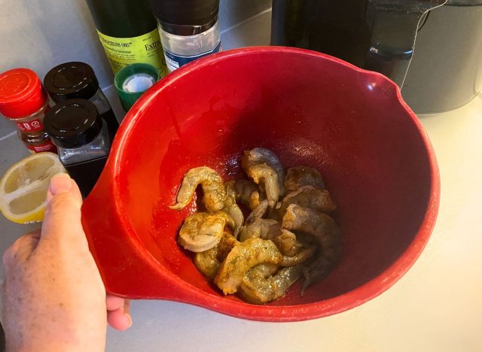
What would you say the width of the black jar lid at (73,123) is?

~44 mm

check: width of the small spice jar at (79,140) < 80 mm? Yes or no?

yes

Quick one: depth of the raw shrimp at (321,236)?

~514 mm

